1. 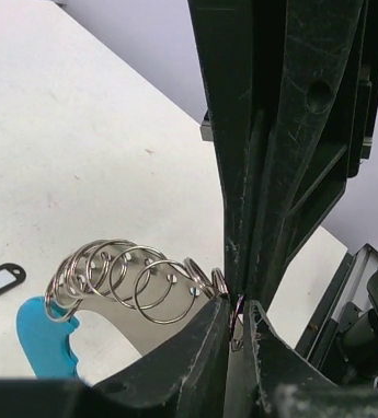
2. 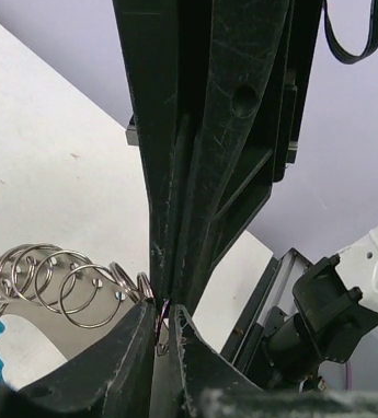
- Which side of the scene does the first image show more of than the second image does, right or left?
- left
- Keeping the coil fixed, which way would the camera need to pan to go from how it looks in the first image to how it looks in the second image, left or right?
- right
